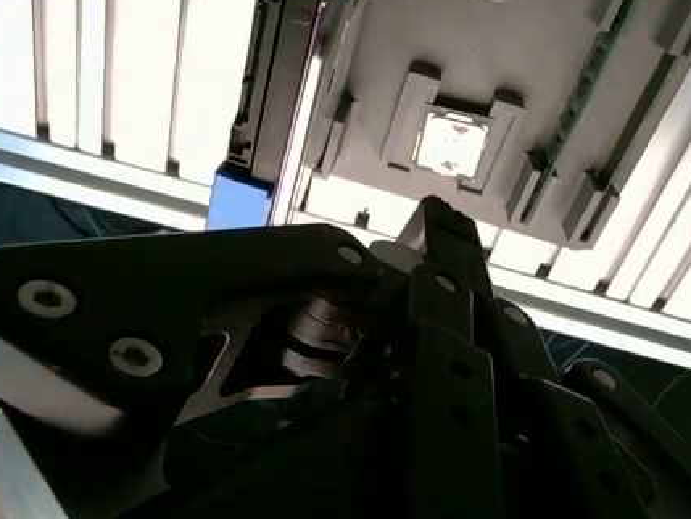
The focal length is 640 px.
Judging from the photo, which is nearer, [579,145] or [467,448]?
[467,448]

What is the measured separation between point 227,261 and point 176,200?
32.9 centimetres

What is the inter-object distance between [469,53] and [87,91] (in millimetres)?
219

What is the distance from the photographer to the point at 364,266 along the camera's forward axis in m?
0.115

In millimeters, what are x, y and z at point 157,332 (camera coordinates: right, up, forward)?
(-24, -9, 82)

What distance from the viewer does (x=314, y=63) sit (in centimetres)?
20.0

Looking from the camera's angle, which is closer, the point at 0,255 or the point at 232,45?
the point at 0,255

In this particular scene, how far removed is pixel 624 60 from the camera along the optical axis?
1.051 ft

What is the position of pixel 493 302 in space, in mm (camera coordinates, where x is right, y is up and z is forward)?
(29, -8, 123)

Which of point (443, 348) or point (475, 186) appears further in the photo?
point (475, 186)

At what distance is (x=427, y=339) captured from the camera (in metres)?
0.096

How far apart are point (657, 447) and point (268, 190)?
0.148 meters

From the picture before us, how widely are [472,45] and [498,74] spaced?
0.067 ft

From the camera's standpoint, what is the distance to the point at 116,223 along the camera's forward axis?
1437mm

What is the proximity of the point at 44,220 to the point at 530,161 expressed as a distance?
1357 millimetres

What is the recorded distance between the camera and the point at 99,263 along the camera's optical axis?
89mm

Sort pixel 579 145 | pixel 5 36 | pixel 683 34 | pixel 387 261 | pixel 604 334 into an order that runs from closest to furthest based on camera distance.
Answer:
pixel 387 261
pixel 683 34
pixel 579 145
pixel 5 36
pixel 604 334

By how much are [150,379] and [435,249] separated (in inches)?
3.02

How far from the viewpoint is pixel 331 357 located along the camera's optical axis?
11.8cm

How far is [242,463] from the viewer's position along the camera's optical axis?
7.3 cm

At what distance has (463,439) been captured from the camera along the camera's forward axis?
79 mm

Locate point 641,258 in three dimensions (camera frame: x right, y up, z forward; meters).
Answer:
(0.185, 0.001, 0.385)

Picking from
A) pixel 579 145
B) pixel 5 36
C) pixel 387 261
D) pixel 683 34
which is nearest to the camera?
pixel 387 261
